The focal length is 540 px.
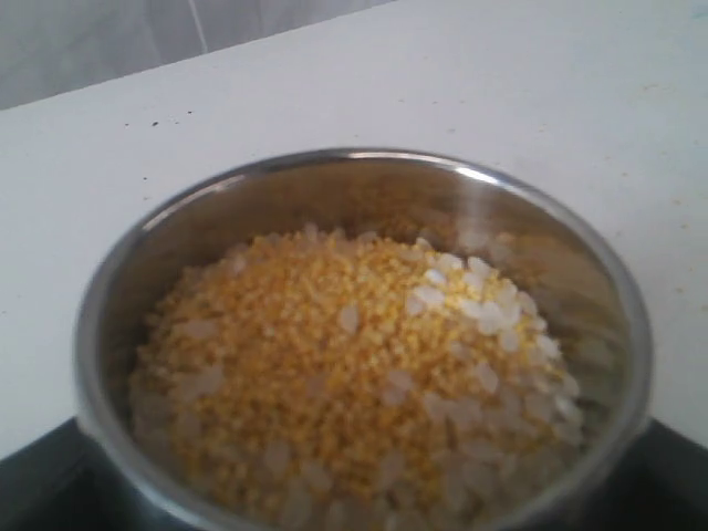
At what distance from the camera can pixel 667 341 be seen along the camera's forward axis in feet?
0.519

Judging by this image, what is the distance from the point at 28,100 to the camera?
1.250 ft

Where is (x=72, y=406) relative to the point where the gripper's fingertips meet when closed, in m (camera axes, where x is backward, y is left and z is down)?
(-0.042, 0.084, 0.017)

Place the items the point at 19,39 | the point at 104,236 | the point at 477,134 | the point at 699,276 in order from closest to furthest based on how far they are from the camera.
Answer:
1. the point at 699,276
2. the point at 104,236
3. the point at 477,134
4. the point at 19,39

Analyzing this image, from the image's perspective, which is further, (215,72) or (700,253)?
(215,72)

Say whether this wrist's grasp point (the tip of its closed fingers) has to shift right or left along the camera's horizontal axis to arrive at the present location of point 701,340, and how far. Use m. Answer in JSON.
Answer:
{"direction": "right", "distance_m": 0.098}

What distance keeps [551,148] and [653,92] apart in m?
0.079

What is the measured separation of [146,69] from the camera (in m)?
0.407

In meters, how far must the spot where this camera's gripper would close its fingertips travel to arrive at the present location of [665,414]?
0.082

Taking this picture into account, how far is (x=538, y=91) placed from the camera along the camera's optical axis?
29.4 centimetres

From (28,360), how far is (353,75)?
0.236 m

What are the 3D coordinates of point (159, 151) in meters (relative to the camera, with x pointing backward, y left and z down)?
(-0.285, 0.100, -0.047)

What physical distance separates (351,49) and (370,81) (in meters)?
0.059

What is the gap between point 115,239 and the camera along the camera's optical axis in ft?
0.744

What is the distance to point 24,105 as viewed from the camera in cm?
34.8

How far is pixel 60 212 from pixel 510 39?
285 millimetres

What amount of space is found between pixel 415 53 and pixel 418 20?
0.212ft

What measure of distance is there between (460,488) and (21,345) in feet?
0.561

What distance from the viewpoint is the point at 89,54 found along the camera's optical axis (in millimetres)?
387

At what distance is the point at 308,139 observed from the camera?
0.910ft

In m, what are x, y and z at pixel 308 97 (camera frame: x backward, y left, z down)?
(-0.317, 0.026, -0.083)

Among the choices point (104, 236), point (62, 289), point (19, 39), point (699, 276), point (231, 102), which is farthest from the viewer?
point (19, 39)

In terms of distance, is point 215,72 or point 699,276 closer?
point 699,276

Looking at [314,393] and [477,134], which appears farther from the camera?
[477,134]

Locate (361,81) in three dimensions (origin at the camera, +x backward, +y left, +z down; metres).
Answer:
(-0.328, -0.005, -0.096)

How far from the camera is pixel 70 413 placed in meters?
0.160

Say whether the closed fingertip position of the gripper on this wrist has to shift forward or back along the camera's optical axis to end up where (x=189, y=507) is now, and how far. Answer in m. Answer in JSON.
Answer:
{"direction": "back", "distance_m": 0.061}
